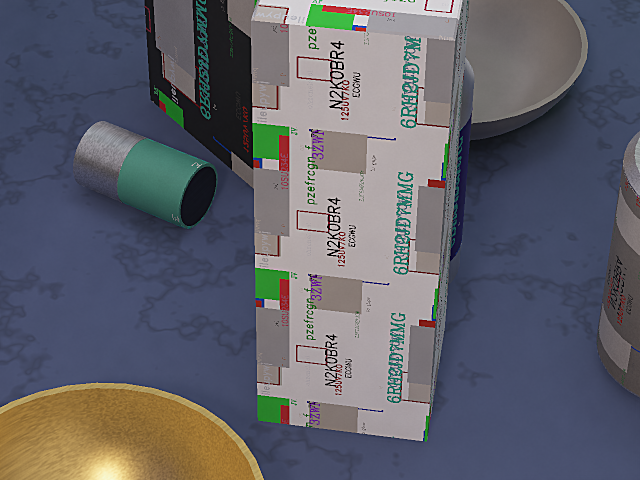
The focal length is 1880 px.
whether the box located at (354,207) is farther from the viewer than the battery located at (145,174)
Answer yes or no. no
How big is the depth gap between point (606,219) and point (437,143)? ~21.4 centimetres
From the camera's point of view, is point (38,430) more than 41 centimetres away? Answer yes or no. yes
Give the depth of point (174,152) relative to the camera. ~88.1 centimetres
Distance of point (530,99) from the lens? ~95.3 centimetres
